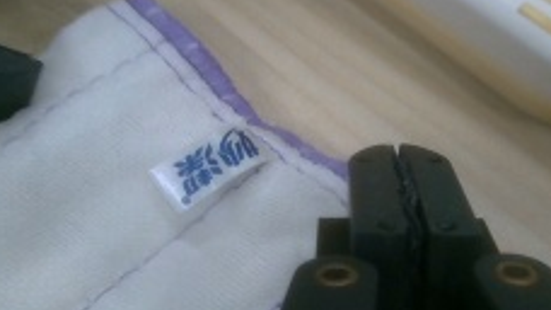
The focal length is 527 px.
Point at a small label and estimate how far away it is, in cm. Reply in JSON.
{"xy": [207, 163], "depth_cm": 11.6}
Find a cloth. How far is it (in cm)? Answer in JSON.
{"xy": [15, 262], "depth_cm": 12.9}
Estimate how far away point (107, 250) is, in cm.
11.6
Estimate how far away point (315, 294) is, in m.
0.065
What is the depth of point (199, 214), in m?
0.110
